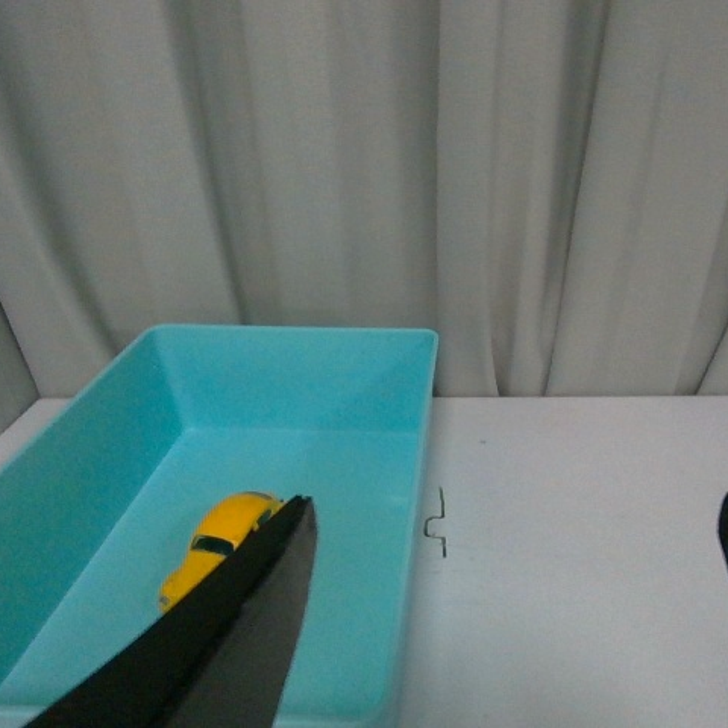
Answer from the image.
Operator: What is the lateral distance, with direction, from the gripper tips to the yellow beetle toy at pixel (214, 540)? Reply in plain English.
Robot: In the left-right direction, the yellow beetle toy at pixel (214, 540) is displaced from the claw by 158 mm to the left.
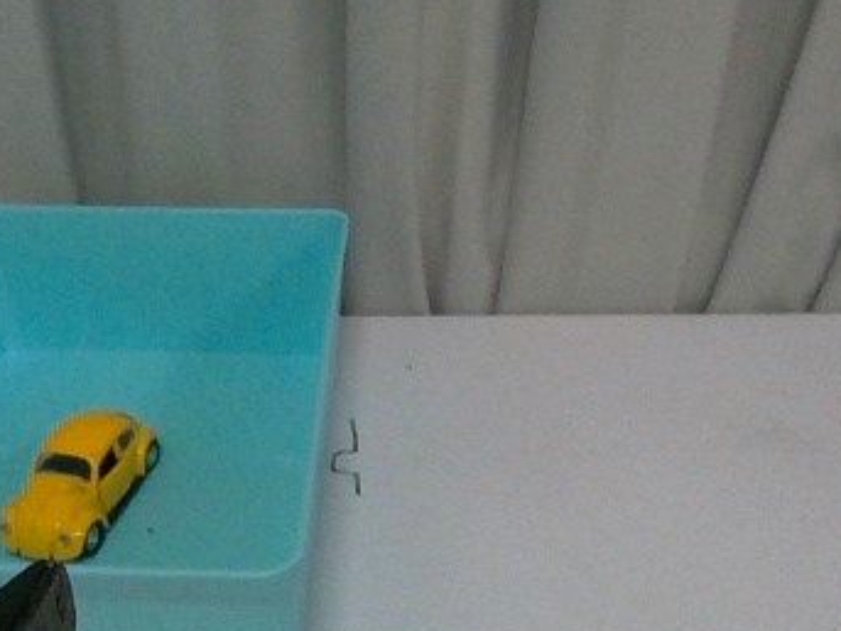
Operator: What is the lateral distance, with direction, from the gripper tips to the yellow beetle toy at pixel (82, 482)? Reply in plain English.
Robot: In the left-right direction, the yellow beetle toy at pixel (82, 482) is displaced from the claw by 137 mm to the left.
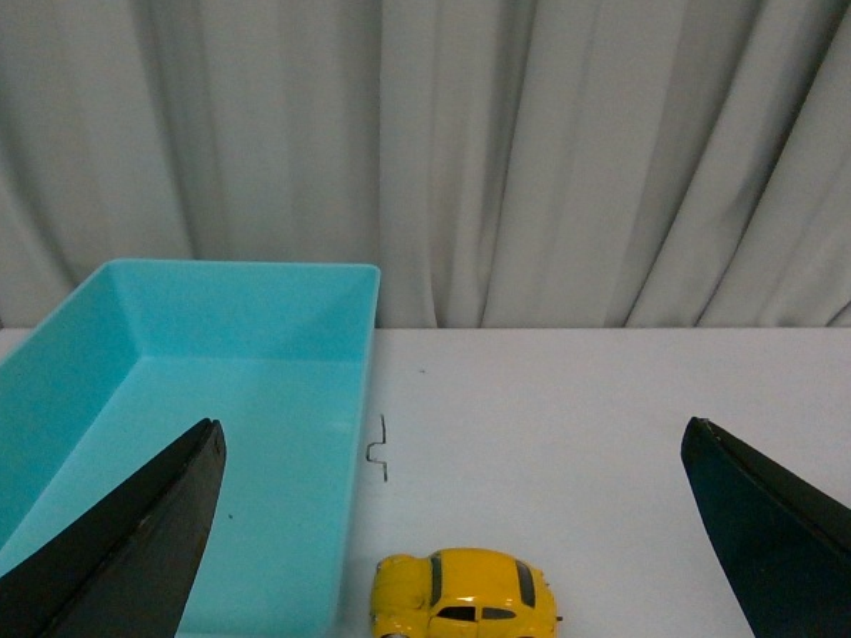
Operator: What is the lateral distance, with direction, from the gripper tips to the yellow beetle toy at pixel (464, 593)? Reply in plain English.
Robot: In the left-right direction, the yellow beetle toy at pixel (464, 593) is displaced from the claw by 29 mm to the right.
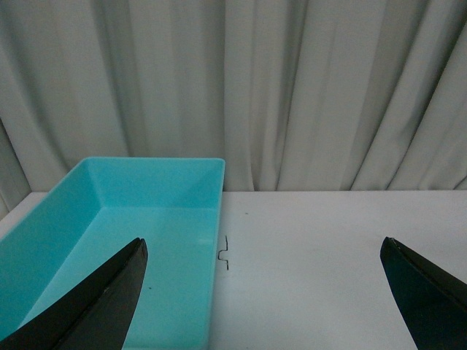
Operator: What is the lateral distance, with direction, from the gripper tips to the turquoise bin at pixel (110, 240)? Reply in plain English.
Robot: In the left-right direction, the turquoise bin at pixel (110, 240) is displaced from the claw by 206 mm to the left.
